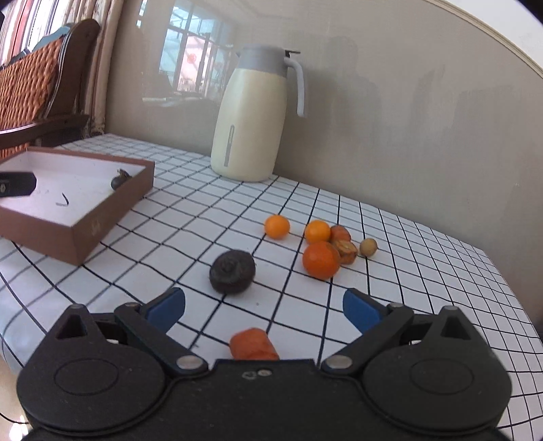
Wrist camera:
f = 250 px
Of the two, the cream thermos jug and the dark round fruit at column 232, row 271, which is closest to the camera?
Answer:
The dark round fruit.
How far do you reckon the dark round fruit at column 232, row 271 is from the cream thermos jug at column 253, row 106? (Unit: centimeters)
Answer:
32.7 cm.
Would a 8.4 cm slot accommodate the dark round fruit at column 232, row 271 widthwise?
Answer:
Yep.
